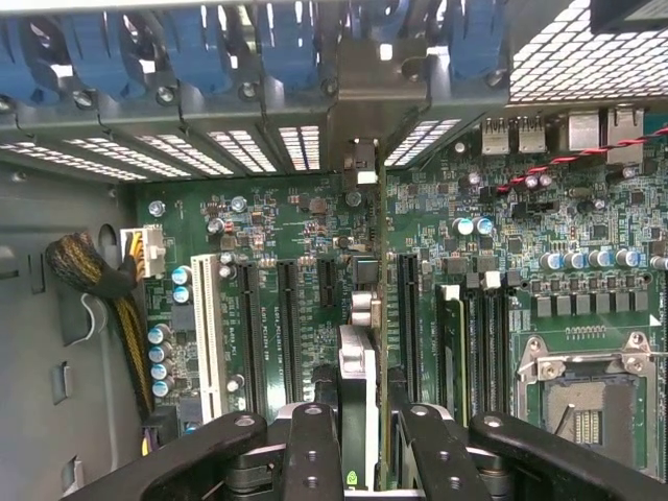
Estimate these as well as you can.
**Question:** Report the depth value at the point at <224, 281>. Use inches. Roughly is fine.
**Answer:** 8

**Question:** Report the depth value at the point at <132, 422>. Use inches. Roughly is fine.
**Answer:** 8

**Question:** Report the depth value at the point at <37, 372>. Use inches. Roughly is fine.
**Answer:** 6

**Question:** Report the depth value at the point at <61, 477>. Use inches. Roughly is fine.
**Answer:** 6

**Question:** Report the depth value at the point at <187, 244>. Use inches. Roughly is fine.
**Answer:** 8

**Question:** Report the depth value at the point at <220, 350>. Use inches. Roughly is fine.
**Answer:** 8

